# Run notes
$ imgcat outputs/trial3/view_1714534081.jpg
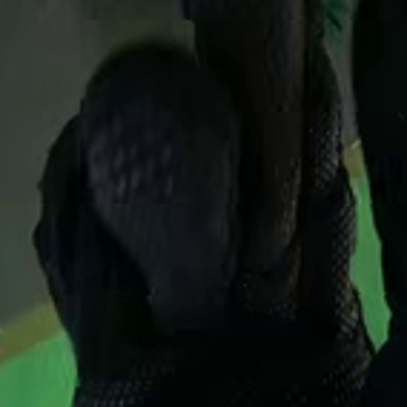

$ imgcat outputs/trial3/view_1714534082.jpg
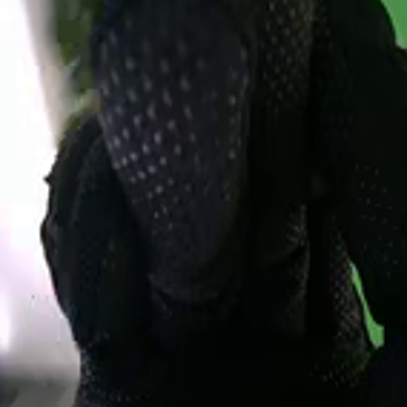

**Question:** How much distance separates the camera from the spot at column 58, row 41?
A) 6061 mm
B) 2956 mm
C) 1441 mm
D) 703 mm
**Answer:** B

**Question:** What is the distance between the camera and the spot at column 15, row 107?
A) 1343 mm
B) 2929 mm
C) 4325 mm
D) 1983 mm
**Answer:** B

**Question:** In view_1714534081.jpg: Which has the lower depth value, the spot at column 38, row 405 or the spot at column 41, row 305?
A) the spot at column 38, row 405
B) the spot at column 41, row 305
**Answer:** B

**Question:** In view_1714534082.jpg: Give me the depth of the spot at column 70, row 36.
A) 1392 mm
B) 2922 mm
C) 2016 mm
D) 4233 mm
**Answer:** B

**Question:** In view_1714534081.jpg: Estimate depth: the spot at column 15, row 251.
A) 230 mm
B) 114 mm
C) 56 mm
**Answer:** A

